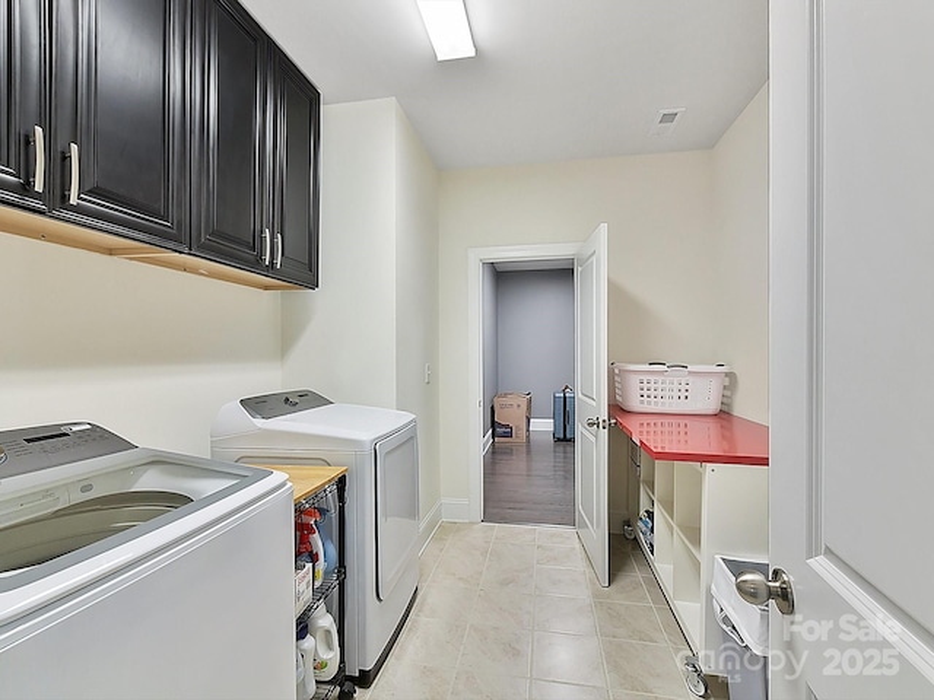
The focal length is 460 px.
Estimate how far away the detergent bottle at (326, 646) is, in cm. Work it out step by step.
Edges: (320, 604), (330, 680)
Real size ≈ 26.6 cm
Size in pixels = √((330 - 320)² + (680 - 604)²) = 77 px
Depth = focal length × real size / size in pixels = 460 × 26.6 / 77 = 158.9 cm
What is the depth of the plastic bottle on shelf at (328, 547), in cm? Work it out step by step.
Edges: (322, 506), (330, 574)
Real size ≈ 24.6 cm
Size in pixels = √((330 - 322)² + (574 - 506)²) = 68 px
Depth = focal length × real size / size in pixels = 460 × 24.6 / 68 = 166.4 cm
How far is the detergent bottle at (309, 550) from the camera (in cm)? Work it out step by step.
Edges: (306, 507), (315, 587)
Real size ≈ 27.0 cm
Size in pixels = √((315 - 306)² + (587 - 507)²) = 81 px
Depth = focal length × real size / size in pixels = 460 × 27.0 / 81 = 153.3 cm
